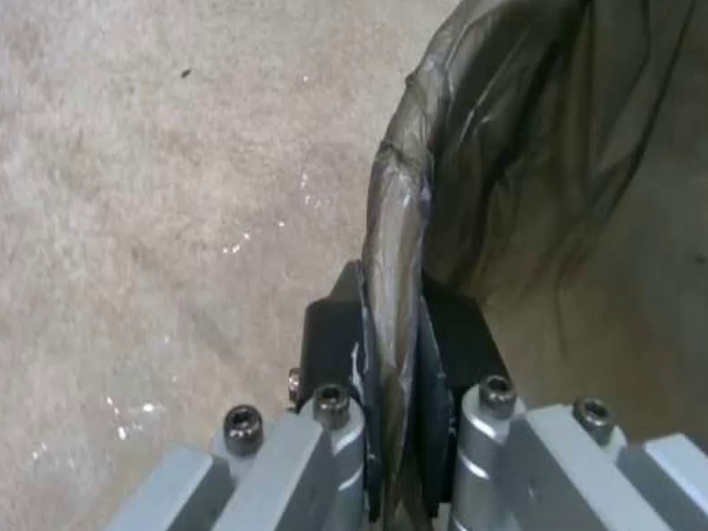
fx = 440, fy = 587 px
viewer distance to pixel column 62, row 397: 283 millimeters.
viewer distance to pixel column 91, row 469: 272 millimeters.
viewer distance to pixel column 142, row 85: 391 millimeters.
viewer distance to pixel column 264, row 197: 381 millimeters.
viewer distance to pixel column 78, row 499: 263 millimeters.
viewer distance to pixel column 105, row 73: 386 millimeters.
